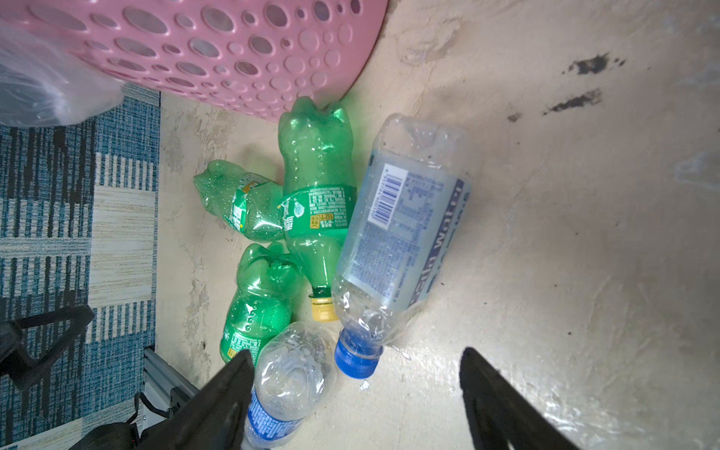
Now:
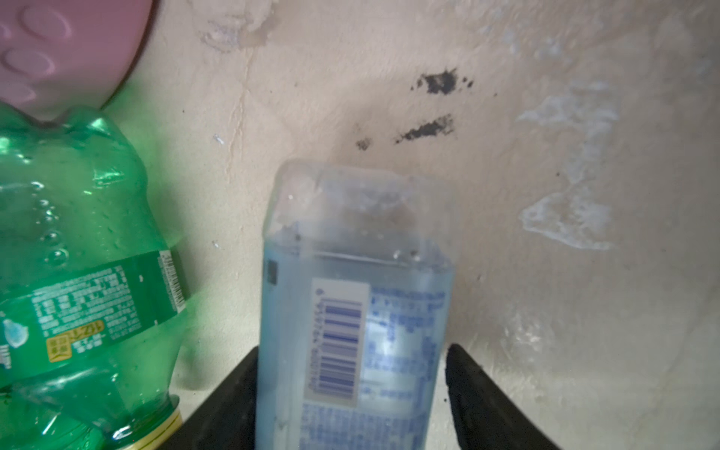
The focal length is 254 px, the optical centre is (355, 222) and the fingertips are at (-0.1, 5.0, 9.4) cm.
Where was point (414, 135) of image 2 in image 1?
[562, 107]
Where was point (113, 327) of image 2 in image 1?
[336, 219]
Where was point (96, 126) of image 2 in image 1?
[336, 115]
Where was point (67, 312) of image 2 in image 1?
[320, 204]
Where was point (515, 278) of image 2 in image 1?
[659, 226]
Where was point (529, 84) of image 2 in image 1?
[688, 55]
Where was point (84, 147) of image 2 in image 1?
[329, 127]
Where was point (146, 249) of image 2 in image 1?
[352, 184]
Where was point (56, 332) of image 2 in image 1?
[314, 213]
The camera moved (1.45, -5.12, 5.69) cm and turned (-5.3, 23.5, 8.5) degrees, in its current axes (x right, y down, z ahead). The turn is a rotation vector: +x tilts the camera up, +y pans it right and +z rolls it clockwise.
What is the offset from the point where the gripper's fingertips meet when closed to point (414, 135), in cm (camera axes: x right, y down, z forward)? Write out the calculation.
Same point in image 1: (562, 107)
Lens distortion: small, but non-square pixels can throw off triangulation
Depth by eye ≈ 11.1 cm
Right of the camera ≈ 2.6 cm
Down from the camera ≈ -3.6 cm
From the fingertips = (right, down, depth) - fingertips = (2.6, -3.6, 11.1) - (-0.1, 5.0, 9.4) = (2.7, -8.6, 1.7) cm
If I closed now, would that point be between the fingertips? no
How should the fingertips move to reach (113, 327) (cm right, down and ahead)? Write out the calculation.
Same point in image 1: (336, 219)
Lens distortion: small
With the camera's turn undone = (336, 219) rotated by (5.3, -23.5, -8.5) degrees = (219, 205)
Disparity in y = 205 - 327 = -122 px
Pixels from centre = 205 - 222 = -17 px
Depth = (focal length * move down - pixels from centre * move ahead) / disparity = (254 * (-5.12) - (-17) * 5.69) / (-122) = (-1300.48 - (-96.73)) / (-122) = -1203.75 / (-122) = 9.9 cm
Right of the camera ≈ -9.5 cm
Down from the camera ≈ 3.8 cm
From the fingertips = (right, down, depth) - fingertips = (-9.5, 3.8, 9.9) - (-0.1, 5.0, 9.4) = (-9.4, -1.2, 0.5) cm
If I closed now, would that point be between the fingertips? no
